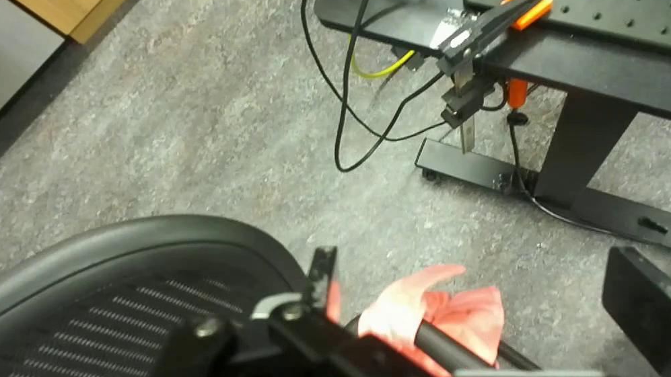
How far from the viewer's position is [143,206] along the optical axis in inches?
56.94

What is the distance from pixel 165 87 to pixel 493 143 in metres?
1.002

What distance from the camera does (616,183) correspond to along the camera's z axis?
3.494 feet

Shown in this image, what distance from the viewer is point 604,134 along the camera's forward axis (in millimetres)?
655

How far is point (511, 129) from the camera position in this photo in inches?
45.34

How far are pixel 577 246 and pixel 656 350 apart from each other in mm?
1053

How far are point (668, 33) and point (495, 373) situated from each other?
39.2cm

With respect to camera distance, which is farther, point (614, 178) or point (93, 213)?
point (93, 213)

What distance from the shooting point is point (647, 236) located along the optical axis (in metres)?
0.978

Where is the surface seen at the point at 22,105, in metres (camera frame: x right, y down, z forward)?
(-1.017, -0.269, 1.703)

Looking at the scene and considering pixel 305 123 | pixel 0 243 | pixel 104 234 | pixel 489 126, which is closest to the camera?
pixel 104 234

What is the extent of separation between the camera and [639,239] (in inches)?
38.97

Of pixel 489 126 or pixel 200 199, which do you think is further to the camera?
pixel 200 199

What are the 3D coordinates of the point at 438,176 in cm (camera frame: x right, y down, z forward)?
(25.8, -3.0, 121.9)

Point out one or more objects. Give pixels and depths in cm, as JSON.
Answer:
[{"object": "cloth", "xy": [470, 315], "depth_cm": 60.1}, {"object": "backrest", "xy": [108, 341], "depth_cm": 28.7}]

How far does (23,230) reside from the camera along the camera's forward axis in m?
1.521

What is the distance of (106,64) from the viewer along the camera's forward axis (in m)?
1.666

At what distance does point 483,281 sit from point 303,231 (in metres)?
0.471
